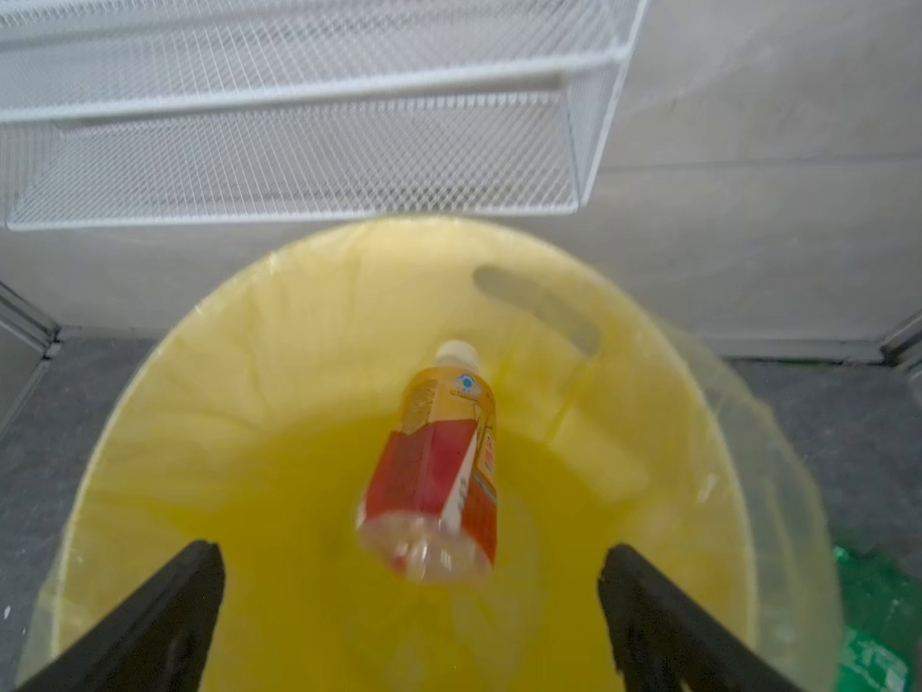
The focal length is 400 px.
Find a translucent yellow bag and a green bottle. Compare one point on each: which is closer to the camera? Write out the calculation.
Translucent yellow bag: pixel (643, 454), depth ≈ 20.0 cm
Green bottle: pixel (889, 602), depth ≈ 30.9 cm
Depths: 20.0 < 30.9
Closer to the camera: translucent yellow bag
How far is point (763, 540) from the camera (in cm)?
13.4
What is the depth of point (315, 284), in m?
0.261
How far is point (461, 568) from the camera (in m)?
0.187
